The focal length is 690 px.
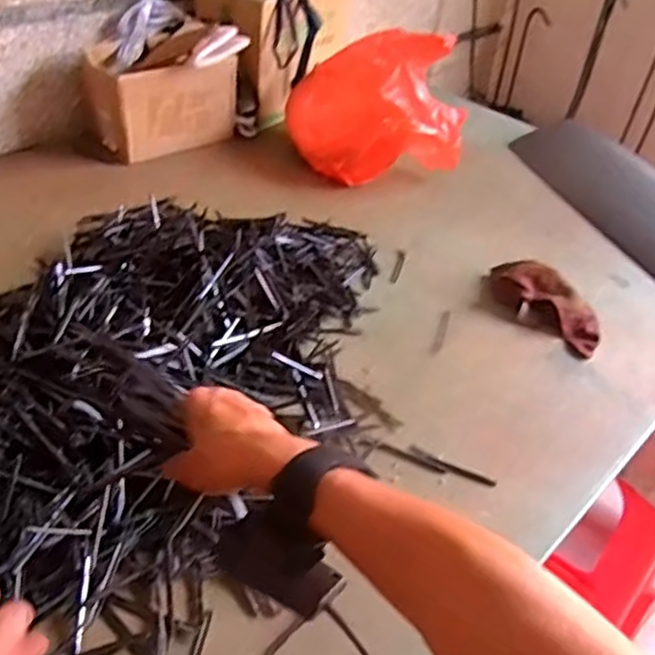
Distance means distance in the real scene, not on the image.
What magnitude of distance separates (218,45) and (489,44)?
3.412ft

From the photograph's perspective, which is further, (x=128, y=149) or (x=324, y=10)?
(x=324, y=10)

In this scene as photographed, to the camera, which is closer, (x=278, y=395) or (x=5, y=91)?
(x=278, y=395)

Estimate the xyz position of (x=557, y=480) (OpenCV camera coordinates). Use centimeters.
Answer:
(23.3, 15.5, 69.6)

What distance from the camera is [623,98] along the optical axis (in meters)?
1.582

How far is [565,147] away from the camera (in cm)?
124.6

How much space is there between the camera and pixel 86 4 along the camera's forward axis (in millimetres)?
1161

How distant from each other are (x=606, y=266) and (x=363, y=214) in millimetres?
380

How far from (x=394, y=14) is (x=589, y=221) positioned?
85.0 centimetres

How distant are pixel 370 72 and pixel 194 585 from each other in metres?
0.898

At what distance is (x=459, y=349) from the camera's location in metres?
0.855

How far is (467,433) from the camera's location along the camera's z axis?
74.4 cm

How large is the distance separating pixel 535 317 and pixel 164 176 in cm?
64.4

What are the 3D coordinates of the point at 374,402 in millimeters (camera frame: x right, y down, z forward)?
(53, 84, 772)

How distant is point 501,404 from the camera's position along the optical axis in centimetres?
78.3

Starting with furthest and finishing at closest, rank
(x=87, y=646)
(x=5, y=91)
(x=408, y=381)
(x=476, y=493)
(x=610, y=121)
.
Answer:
1. (x=610, y=121)
2. (x=5, y=91)
3. (x=408, y=381)
4. (x=476, y=493)
5. (x=87, y=646)

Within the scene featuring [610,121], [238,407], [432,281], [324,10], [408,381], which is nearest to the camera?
[238,407]

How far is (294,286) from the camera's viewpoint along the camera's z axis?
34.06 inches

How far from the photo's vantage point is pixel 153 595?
0.574 m

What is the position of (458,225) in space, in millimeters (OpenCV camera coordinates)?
(207, -161, 1083)

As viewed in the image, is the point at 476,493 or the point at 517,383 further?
the point at 517,383

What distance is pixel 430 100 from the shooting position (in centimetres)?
113.3

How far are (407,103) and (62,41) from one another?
59.3 centimetres
